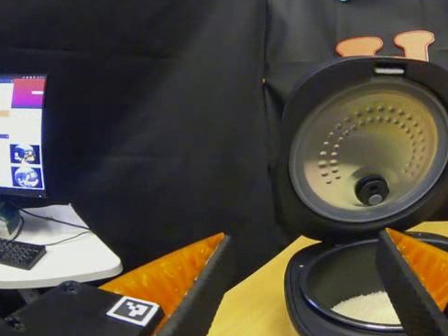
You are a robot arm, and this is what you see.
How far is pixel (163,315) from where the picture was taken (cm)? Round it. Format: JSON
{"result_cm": 9}
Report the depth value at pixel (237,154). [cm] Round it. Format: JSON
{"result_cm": 96}
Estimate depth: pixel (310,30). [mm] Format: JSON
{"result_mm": 814}
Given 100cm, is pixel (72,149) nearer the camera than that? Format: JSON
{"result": true}
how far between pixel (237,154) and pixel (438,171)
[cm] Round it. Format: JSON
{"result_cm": 72}
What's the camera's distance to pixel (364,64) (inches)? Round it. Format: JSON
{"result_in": 8}
